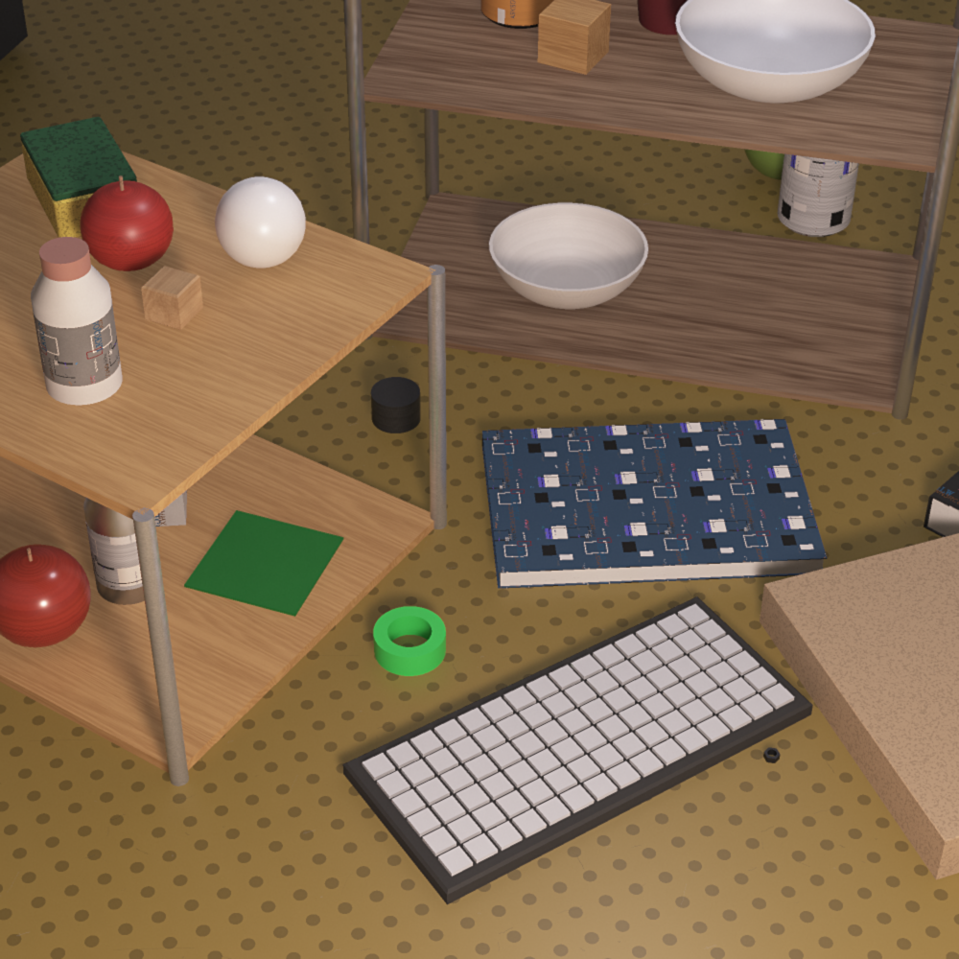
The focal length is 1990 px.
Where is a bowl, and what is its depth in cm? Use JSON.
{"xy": [775, 45], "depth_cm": 162.7}
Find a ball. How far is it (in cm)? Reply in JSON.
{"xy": [260, 222], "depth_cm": 134.4}
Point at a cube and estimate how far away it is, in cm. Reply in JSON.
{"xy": [172, 297], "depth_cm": 131.5}
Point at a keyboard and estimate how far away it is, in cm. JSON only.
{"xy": [573, 746], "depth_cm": 134.2}
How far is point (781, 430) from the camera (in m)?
1.605
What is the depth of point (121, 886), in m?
1.271
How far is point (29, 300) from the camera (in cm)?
135.7
